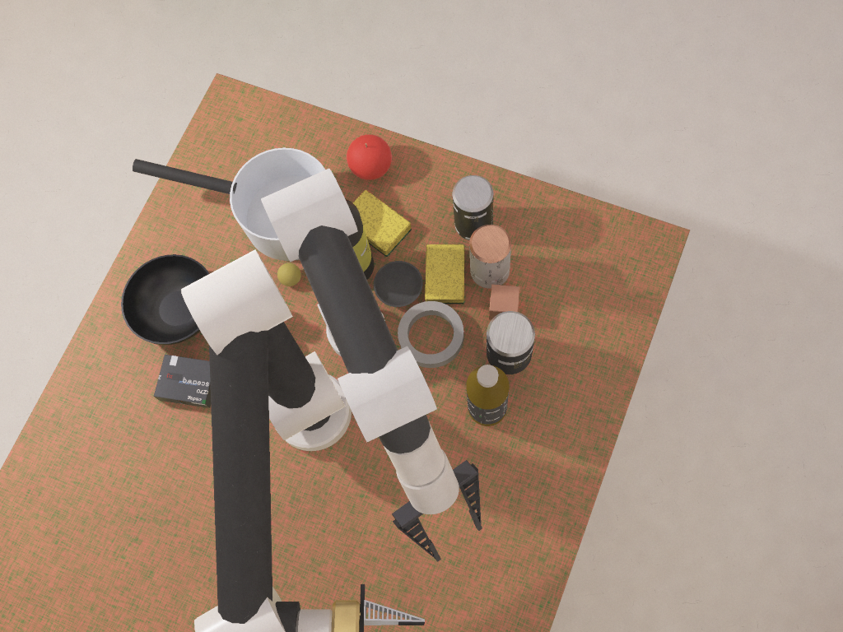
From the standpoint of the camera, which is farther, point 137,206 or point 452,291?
point 137,206

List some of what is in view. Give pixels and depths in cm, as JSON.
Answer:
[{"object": "can", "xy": [472, 205], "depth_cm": 147.6}]

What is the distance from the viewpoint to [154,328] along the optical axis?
5.128 feet

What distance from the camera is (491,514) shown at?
143.6 cm

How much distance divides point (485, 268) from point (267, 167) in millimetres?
431

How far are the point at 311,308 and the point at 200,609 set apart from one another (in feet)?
1.68

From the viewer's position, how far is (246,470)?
1175 mm

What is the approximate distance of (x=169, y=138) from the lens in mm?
2658

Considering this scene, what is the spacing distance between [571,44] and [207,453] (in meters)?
1.73

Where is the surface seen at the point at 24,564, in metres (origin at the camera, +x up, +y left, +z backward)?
(-0.393, 0.627, -1.459)

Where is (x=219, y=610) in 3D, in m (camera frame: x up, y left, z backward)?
(-0.393, 0.270, -1.233)

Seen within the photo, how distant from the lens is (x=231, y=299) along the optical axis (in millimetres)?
1117

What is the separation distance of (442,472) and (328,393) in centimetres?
34.2

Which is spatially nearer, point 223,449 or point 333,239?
point 333,239

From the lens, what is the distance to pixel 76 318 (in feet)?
8.18

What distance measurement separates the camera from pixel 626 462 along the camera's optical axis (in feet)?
7.46

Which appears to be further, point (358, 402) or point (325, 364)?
point (325, 364)

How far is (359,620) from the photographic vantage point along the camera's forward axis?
1.26m
